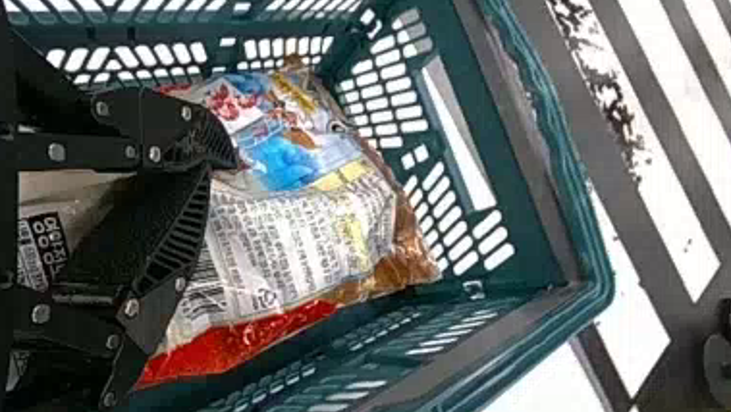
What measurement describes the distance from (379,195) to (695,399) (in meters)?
2.30

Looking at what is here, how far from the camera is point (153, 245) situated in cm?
13.6

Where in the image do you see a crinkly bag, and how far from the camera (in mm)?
(297,222), 235 mm

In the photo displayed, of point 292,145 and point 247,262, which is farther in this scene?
point 292,145

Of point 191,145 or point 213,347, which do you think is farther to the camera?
point 213,347

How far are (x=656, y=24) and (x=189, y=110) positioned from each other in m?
3.26

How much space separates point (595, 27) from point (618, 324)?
151.5 centimetres

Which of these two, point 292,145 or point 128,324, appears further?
point 292,145

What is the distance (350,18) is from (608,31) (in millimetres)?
2488

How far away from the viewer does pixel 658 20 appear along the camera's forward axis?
8.522 ft

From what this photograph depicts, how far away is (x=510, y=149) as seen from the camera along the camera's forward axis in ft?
0.75

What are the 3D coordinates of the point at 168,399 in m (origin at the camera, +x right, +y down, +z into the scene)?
(-0.114, 0.113, 0.242)

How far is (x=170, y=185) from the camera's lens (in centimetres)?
15.7

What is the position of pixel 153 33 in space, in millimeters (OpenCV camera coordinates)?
(-116, -95, 228)

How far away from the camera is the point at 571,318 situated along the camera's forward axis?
0.21 m

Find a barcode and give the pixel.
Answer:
(197,293)

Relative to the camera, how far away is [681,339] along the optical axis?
1.87 meters

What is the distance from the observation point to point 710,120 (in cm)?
260.5

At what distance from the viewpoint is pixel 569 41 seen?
2.00 metres
